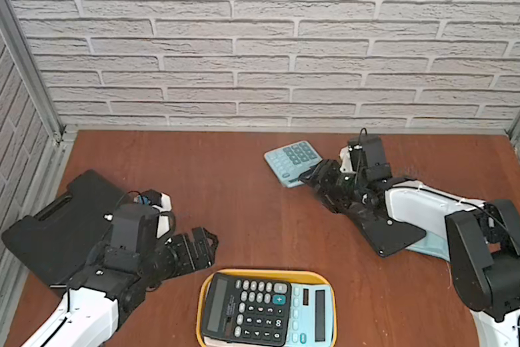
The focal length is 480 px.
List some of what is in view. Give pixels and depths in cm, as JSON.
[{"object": "large black case", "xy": [52, 240], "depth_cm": 96.5}]
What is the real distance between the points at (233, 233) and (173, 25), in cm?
46.9
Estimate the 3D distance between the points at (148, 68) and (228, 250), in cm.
46.8
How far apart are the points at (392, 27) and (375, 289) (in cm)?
55.7
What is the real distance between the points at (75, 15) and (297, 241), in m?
0.670
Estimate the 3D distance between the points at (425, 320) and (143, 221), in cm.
58.4
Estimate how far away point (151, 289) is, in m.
0.741
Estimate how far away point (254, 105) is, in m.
1.215
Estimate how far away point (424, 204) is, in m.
0.707
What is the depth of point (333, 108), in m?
1.223
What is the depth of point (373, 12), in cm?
102.0
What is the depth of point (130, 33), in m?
1.058
